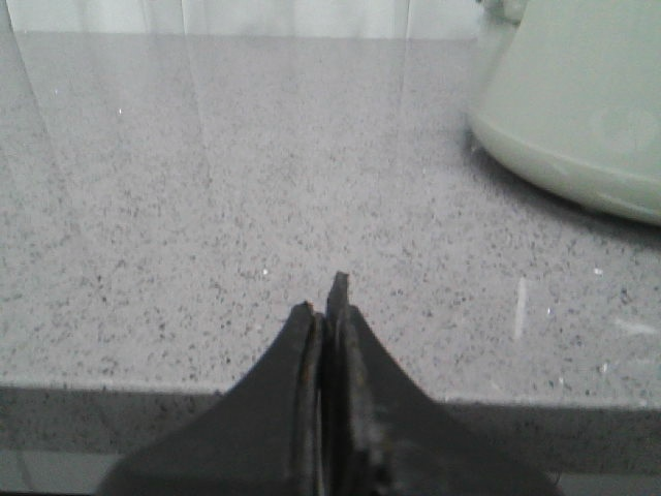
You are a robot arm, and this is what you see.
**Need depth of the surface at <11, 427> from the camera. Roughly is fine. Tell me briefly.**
I'd say 0.19 metres.

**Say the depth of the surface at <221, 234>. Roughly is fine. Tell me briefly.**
0.27 metres, roughly.

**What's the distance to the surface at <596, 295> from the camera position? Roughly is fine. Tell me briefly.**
The camera is 0.23 metres from the surface at <596, 295>.

